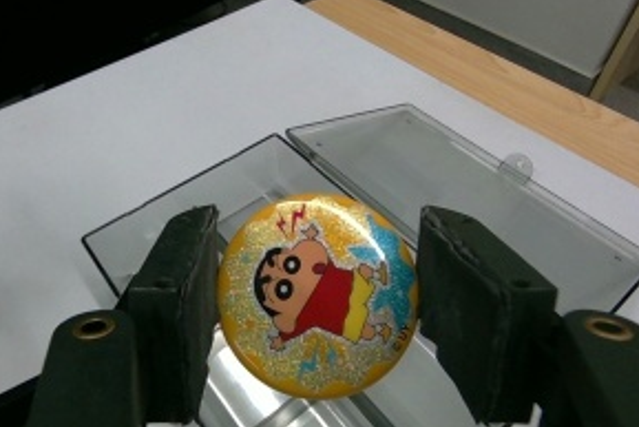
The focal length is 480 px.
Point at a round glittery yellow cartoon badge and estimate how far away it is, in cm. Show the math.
Position in the image: (317, 275)
Edges: (317, 195), (317, 397)
Span in pixels = 397 - 195 = 202 px
Physical span ≈ 3.7 cm
Distance from the camera = focal length * physical span / span in pixels = 480 * 3.7 / 202 = 8.8 cm
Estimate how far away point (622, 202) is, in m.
0.292
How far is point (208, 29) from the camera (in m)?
0.446
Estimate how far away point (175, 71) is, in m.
0.405
